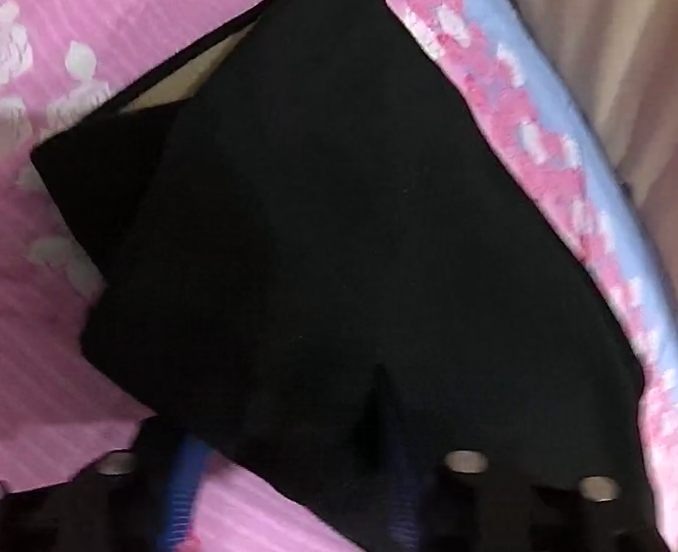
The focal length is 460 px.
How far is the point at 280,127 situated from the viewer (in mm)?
140

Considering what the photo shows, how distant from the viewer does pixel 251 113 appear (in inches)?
5.29

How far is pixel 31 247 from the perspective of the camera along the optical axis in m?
0.098

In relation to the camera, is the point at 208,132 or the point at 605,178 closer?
the point at 208,132

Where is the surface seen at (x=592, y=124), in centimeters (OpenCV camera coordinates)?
(26.9, -15.4, 40.9)

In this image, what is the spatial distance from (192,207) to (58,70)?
62 mm

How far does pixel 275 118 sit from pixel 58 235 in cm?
7.5

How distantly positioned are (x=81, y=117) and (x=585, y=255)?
36.2cm

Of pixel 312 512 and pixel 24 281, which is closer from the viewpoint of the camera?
pixel 24 281

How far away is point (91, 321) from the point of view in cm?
10.6

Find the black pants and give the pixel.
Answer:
(338, 250)

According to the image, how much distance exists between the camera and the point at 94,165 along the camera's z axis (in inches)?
4.24

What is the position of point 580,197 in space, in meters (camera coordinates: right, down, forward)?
(0.216, -0.067, 0.363)

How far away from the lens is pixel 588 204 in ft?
1.225

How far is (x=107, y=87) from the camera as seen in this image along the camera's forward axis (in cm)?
11.9

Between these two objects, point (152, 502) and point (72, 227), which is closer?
point (152, 502)

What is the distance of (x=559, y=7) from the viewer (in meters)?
0.335
